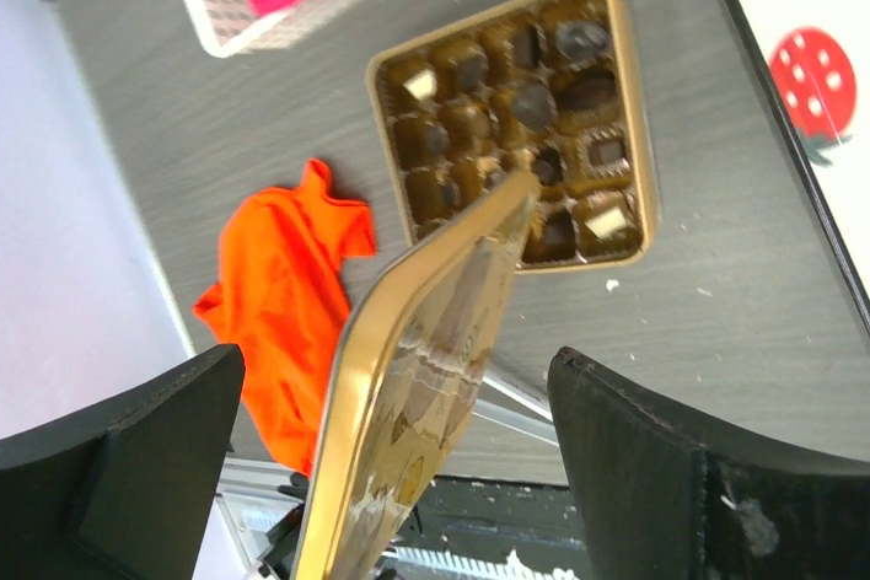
the chocolate @ (x=583, y=38) ahead of fingertips along the gripper's axis: 10 in
remaining stroke from the gripper tips to the orange cloth @ (x=275, y=306): 11 in
the orange cloth @ (x=275, y=306) left-right offset relative to the gripper: left 5 in
the chocolate @ (x=583, y=38) offset left or right of the jaws: right 5 in
